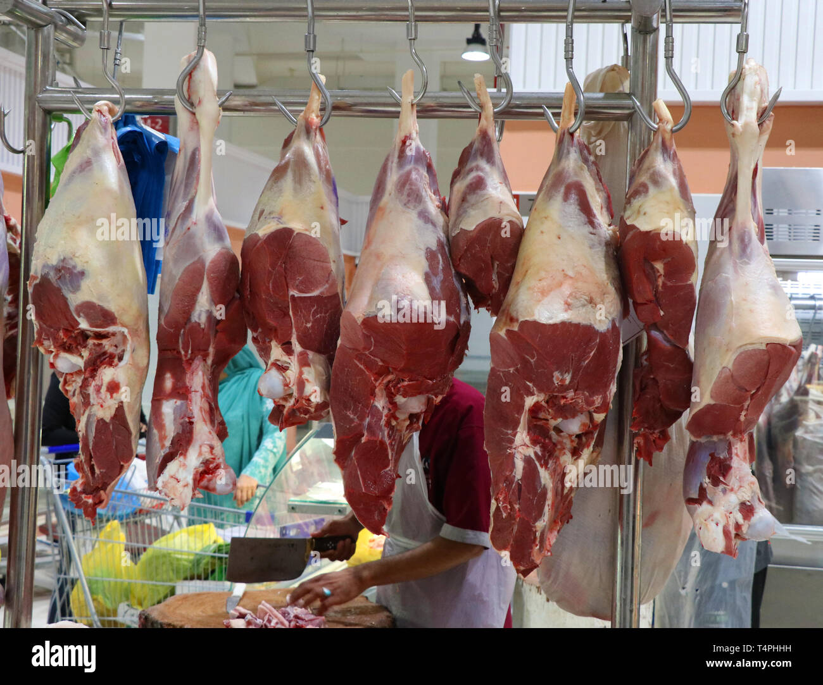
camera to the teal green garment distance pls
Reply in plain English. The camera is 4.34 m from the teal green garment.
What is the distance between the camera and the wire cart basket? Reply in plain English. The depth is 3.60 m.
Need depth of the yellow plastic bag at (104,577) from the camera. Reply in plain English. The yellow plastic bag at (104,577) sits about 3.28 m away.
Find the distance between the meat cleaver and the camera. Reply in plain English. Around 2.92 m.
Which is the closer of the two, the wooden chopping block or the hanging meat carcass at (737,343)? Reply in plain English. The hanging meat carcass, it seems.
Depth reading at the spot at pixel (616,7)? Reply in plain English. 2.20 m, roughly.
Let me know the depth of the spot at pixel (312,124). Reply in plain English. It's roughly 2.17 m from the lens.
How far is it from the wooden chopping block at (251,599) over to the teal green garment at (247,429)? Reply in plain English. approx 1.49 m
